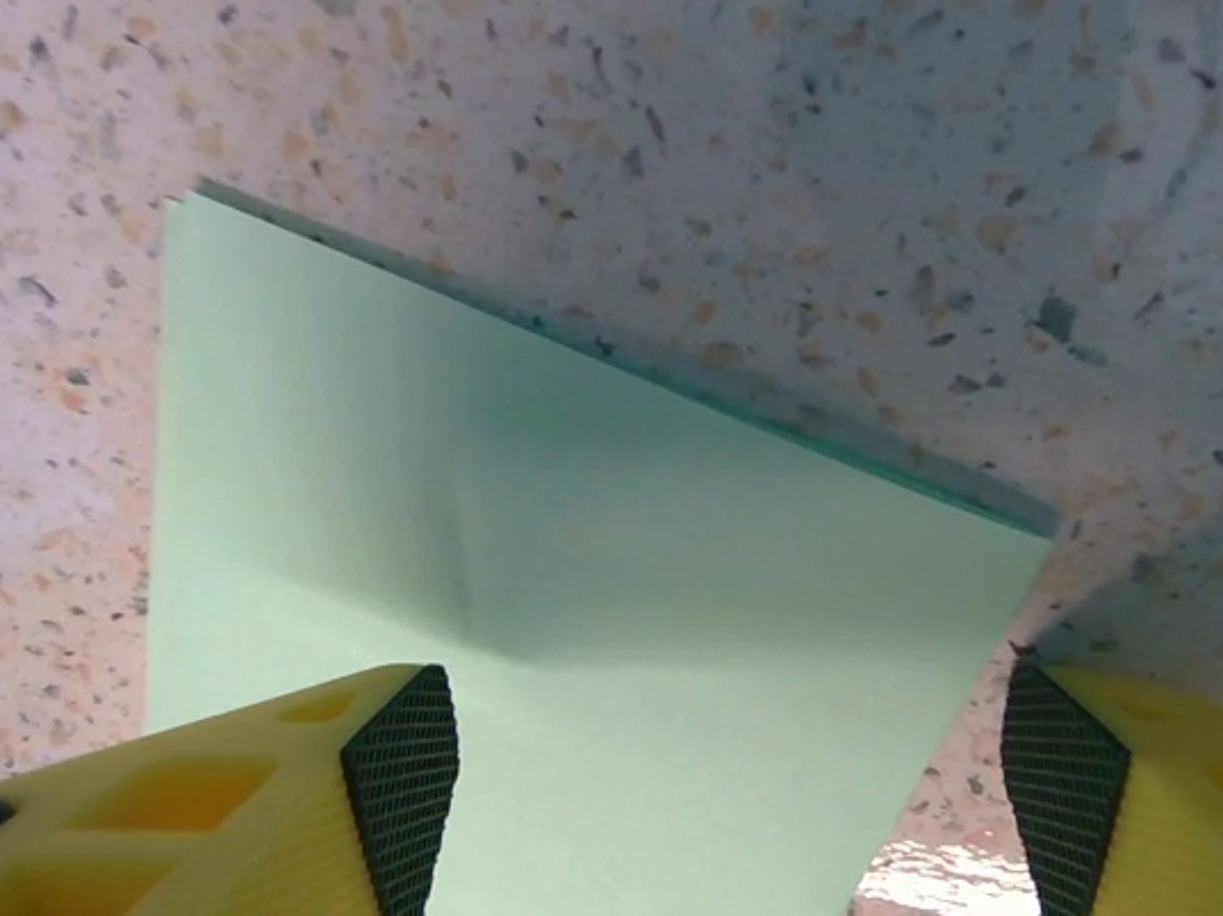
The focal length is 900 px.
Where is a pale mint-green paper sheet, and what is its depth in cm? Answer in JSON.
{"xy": [716, 636], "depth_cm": 9.7}
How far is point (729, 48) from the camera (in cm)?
7.6
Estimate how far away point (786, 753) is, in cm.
10.1
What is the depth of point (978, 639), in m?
0.091
